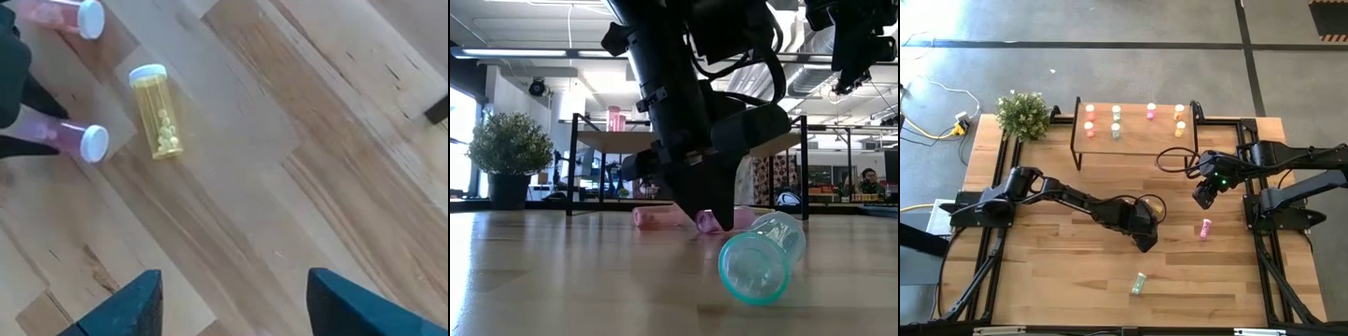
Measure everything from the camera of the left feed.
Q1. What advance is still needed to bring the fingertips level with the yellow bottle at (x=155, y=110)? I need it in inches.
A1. 9 inches.

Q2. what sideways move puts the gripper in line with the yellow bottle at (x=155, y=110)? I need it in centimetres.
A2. 5 centimetres left.

